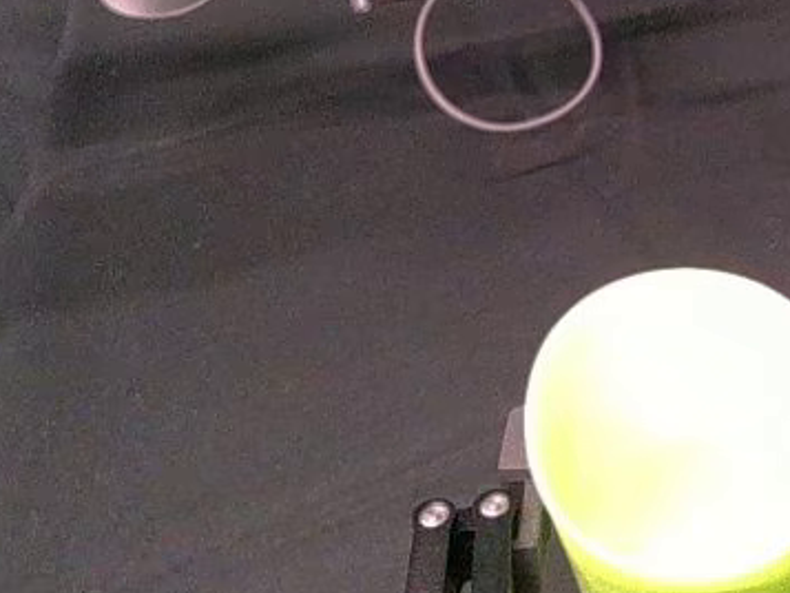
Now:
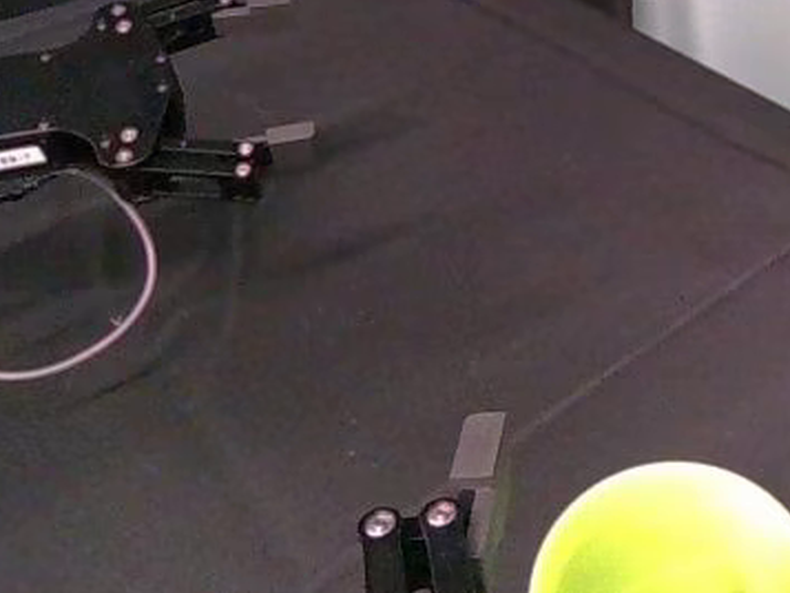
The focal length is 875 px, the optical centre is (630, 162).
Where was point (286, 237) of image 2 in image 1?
[675, 78]
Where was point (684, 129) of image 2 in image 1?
out of view
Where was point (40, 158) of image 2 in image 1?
out of view
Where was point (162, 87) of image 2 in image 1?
out of view
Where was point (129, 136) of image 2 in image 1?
out of view
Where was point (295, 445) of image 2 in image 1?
[716, 232]
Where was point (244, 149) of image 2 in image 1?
out of view
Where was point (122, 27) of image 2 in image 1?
out of view
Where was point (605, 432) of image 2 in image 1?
out of view
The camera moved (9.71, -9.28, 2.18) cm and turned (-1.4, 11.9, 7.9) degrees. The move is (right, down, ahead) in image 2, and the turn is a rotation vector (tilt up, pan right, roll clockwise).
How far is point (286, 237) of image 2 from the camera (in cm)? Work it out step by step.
In image 1: (675, 78)
Lens distortion: small
Without the rotation = (675, 78) rotated by (1.4, -11.9, -7.9) degrees = (479, 62)
Parallax in x = 479 - 286 = 193 px
Pixels from centre = 479 - 630 = -151 px
Depth = (focal length · move right - pixels from centre · move ahead) / parallax = (875 · 9.71 - (-151) · 2.18) / 193 = (8496.25 - (-329.18)) / 193 = 8825.43 / 193 = 45.7 cm
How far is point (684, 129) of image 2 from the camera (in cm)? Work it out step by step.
In image 1: out of view, so can't triangulate
Estimated depth ≈ 51.0 cm
